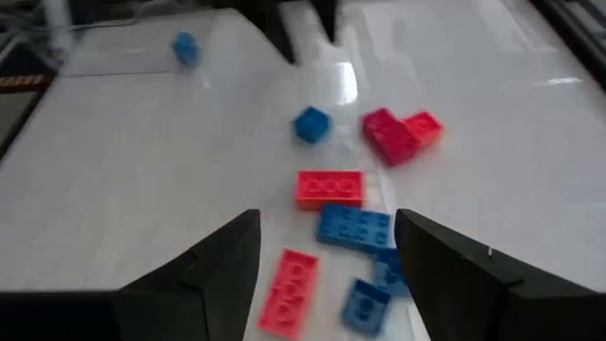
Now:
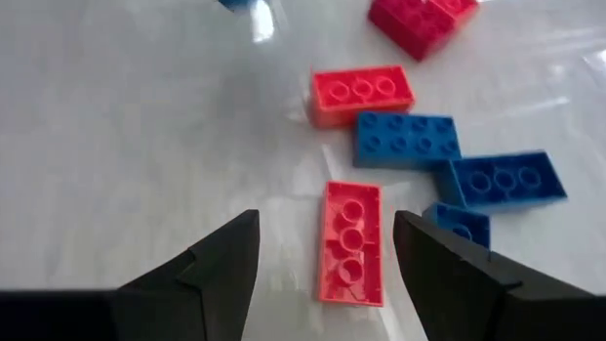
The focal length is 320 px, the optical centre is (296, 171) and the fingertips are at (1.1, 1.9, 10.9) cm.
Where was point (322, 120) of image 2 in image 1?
[298, 206]
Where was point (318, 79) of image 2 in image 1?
[300, 176]
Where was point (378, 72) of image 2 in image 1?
[343, 175]
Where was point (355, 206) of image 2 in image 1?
[299, 269]
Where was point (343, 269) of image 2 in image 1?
[282, 310]
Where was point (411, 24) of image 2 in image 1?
[384, 140]
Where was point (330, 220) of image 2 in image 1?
[279, 275]
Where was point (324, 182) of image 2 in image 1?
[282, 248]
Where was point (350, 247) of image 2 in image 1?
[289, 295]
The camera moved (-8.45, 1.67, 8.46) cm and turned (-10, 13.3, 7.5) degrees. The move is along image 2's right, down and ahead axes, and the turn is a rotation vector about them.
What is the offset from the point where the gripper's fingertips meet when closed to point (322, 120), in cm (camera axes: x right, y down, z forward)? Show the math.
In image 1: (298, 206)
Lens distortion: small
Corrected for the turn = (298, 206) rotated by (10, -13.3, -7.5) degrees = (224, 154)
Parallax in x = 224 - 322 = -98 px
Pixels from centre = 224 - 296 = -72 px
Depth = (focal length × move right - pixels from centre × move ahead) / parallax = (320 × (-8.45) - (-72) × 8.46) / (-98) = (-2704 - (-609.12)) / (-98) = -2094.88 / (-98) = 21.4 cm
Right of the camera = (x - centre x) × depth / focal length = (322 - 296) × 21.4 / 320 = 1.7 cm
Down from the camera = (y - centre y) × depth / focal length = (120 - 171) × 21.4 / 320 = -3.4 cm
From the fingertips = (right, down, depth) - fingertips = (1.7, -3.4, 21.4) - (1.1, 1.9, 10.9) = (0.6, -5.3, 10.5) cm
Would the fingertips close on that exact spot? no
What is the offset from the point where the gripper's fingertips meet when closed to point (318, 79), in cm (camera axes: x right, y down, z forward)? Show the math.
In image 1: (300, 176)
Lens distortion: small
Corrected for the turn = (300, 176) rotated by (10, -13.3, -7.5) degrees = (221, 123)
Parallax in x = 221 - 318 = -97 px
Pixels from centre = 221 - 296 = -75 px
Depth = (focal length × move right - pixels from centre × move ahead) / parallax = (320 × (-8.45) - (-75) × 8.46) / (-97) = (-2704 - (-634.5)) / (-97) = -2069.5 / (-97) = 21.3 cm
Right of the camera = (x - centre x) × depth / focal length = (318 - 296) × 21.3 / 320 = 1.5 cm
Down from the camera = (y - centre y) × depth / focal length = (79 - 171) × 21.3 / 320 = -6.1 cm
From the fingertips = (right, down, depth) - fingertips = (1.5, -6.1, 21.3) - (1.1, 1.9, 10.9) = (0.4, -8.0, 10.4) cm
Would the fingertips close on that exact spot? no
